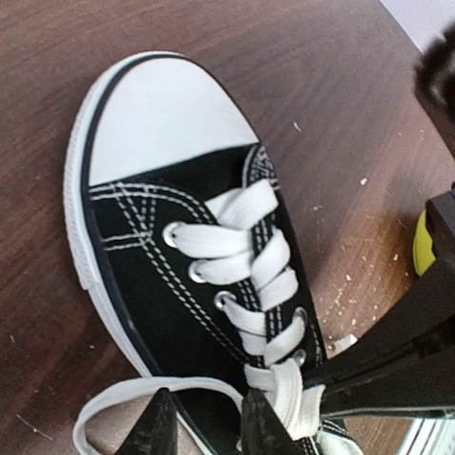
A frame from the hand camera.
Give me the fingertip distance to the sneaker. Tell me briefly.
Answer:
5.6 cm.
